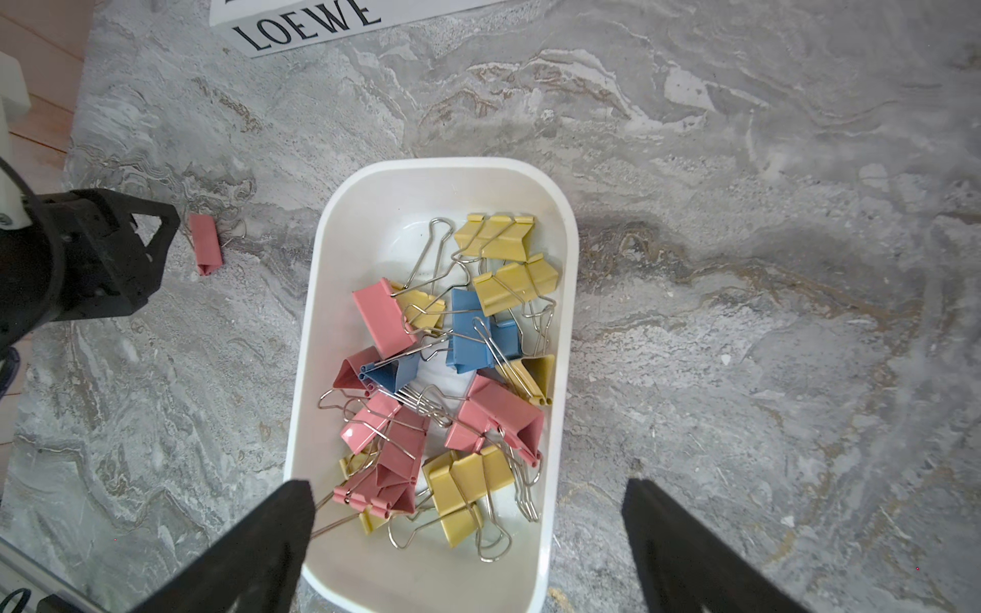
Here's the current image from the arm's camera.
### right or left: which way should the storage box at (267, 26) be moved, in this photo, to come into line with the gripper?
Right.

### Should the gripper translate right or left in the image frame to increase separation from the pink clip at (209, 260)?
Right.

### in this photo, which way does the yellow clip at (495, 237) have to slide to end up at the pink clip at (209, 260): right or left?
Left.

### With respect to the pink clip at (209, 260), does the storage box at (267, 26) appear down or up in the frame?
Up.

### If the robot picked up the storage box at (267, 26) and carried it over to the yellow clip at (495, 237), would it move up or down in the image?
Down.

